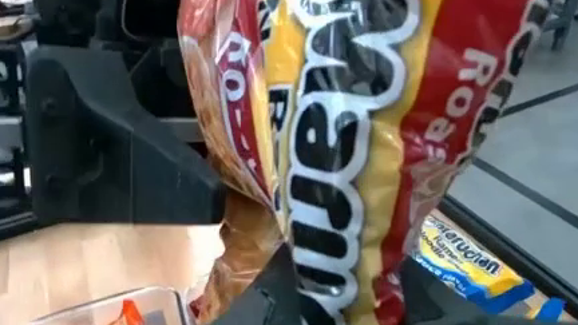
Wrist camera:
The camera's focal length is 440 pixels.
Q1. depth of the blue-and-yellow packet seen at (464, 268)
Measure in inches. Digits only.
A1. 15.7

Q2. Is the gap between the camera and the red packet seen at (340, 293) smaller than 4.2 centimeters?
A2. no

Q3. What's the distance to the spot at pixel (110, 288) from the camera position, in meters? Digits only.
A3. 0.533

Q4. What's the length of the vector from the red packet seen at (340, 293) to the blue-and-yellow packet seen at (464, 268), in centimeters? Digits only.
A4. 37.7

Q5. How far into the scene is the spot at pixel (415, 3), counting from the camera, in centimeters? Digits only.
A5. 5.5

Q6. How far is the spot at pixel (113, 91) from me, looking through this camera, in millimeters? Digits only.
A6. 138

